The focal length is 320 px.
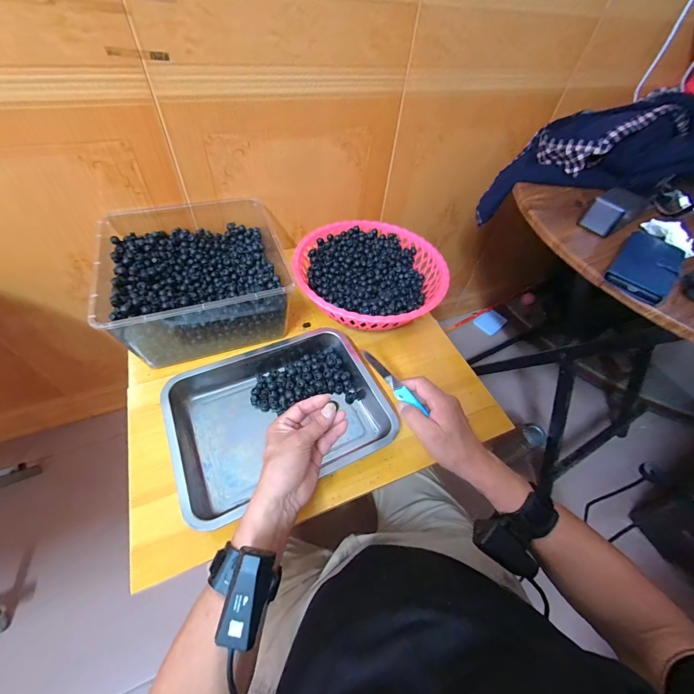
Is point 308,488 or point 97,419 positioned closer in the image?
point 308,488

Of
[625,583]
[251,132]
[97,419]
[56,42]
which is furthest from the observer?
[97,419]

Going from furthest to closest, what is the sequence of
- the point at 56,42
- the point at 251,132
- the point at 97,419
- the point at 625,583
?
the point at 97,419 > the point at 251,132 > the point at 56,42 > the point at 625,583

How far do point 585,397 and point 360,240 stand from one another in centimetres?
106.7

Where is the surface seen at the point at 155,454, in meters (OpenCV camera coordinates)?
(-0.294, 0.164, 0.490)

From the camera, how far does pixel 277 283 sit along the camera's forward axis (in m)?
0.579

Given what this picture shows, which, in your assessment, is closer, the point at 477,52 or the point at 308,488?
the point at 308,488

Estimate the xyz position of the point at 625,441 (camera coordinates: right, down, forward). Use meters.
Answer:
(0.992, 0.338, 1.136)

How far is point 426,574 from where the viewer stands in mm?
360

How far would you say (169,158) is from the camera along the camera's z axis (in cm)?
56.9

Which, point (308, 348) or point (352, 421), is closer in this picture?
point (352, 421)

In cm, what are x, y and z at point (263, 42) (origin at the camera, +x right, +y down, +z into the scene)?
(-13.2, -48.3, 50.7)

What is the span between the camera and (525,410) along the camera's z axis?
1.136m

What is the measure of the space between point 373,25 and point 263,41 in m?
0.191

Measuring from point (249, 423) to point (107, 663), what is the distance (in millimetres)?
894

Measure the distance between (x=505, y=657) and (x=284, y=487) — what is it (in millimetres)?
234

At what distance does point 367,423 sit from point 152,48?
64.5 centimetres

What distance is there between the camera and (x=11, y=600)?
705 millimetres

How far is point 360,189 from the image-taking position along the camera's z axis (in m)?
0.750

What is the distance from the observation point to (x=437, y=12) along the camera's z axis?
0.550 metres

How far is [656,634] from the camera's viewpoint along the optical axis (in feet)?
0.986

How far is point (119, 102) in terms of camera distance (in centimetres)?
49.2

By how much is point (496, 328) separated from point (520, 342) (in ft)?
0.435
